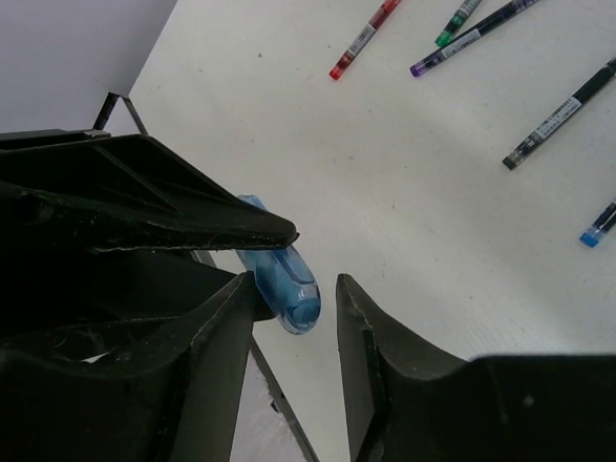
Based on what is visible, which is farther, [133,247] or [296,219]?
[296,219]

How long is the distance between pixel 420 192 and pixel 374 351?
0.27 meters

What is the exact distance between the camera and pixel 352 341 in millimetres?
92

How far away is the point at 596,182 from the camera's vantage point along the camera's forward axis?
0.26 meters

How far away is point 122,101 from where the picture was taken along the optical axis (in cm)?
70.6

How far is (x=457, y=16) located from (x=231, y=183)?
11.41 inches

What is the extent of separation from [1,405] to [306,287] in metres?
0.10

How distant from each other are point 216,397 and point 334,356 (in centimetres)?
28.8

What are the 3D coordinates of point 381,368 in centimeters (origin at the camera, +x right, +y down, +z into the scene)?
(1.2, 2.3, 6.8)

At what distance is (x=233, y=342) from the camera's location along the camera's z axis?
10.5cm

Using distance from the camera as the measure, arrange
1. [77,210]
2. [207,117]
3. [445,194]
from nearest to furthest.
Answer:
[77,210] < [445,194] < [207,117]

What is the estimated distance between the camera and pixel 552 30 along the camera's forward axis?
11.19 inches

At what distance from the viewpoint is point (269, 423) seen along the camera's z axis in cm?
39.8

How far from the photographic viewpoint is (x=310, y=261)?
395 millimetres

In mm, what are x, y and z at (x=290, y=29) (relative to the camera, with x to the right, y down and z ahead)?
(-20, -225, 460)

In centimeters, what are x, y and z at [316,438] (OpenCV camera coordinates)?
(0.8, 18.5, 36.2)

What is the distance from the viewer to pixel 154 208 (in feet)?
0.47

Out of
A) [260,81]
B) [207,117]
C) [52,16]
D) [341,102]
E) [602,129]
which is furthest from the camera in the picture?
[52,16]

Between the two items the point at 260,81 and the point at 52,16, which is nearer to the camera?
the point at 260,81

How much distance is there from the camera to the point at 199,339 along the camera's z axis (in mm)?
84

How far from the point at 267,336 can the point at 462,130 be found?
0.27 meters

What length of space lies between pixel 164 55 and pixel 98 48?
0.12m

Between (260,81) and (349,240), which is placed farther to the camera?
(260,81)
